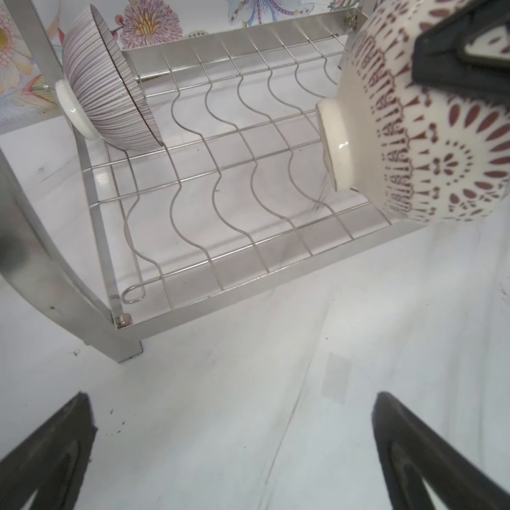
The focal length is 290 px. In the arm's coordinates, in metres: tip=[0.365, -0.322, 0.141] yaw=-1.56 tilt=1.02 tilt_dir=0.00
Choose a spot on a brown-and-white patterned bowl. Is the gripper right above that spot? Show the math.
Brown-and-white patterned bowl: at (417, 145)
Going straight down, the gripper lands at: (226, 426)
Gap right in the image ~ 0.073 m
Gap up in the image ~ 0.084 m
Image right, in the arm's axes = (cos(yaw), sin(yaw)) = (cos(-1.56), sin(-1.56)) = (0.011, -1.000)
Image up, in the arm's axes = (-sin(yaw), cos(yaw)) = (1.000, 0.011)
Move = gap right * image right + gap up * image up = 0.073 * (0.011, -1.000) + 0.084 * (1.000, 0.011) = (0.085, -0.072) m
Goal = tip + move = (0.365, -0.322) + (0.085, -0.072) = (0.450, -0.394) m
Distance to move = sqrt(0.085**2 + (-0.072)**2) = 0.111 m
Lined up (within 0.02 m)? 0.111 >= 0.02, so no
